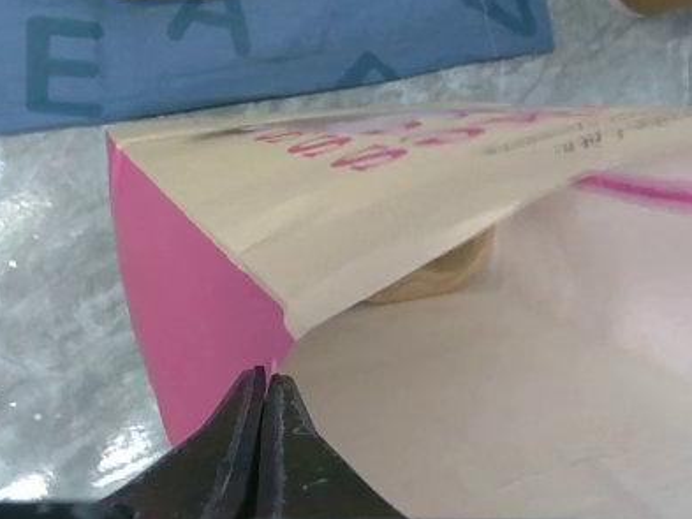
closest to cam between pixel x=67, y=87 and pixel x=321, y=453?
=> pixel x=321, y=453
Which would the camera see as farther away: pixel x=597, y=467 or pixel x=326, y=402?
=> pixel x=326, y=402
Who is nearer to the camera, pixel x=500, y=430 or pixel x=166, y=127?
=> pixel x=500, y=430
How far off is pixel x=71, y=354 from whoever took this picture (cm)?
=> 39.2 cm
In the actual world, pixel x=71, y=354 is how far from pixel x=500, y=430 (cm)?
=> 24.7 cm
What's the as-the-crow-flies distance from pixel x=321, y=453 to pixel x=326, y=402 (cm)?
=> 22.9 cm
